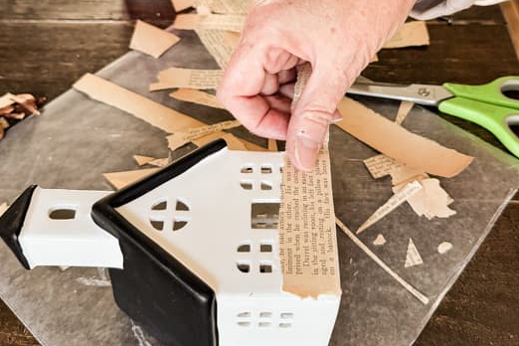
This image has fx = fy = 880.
<question>Wider than 6 centimetres? I mean the kraft paper scrap seen at (308, 224). (yes/no)</question>
<answer>No.</answer>
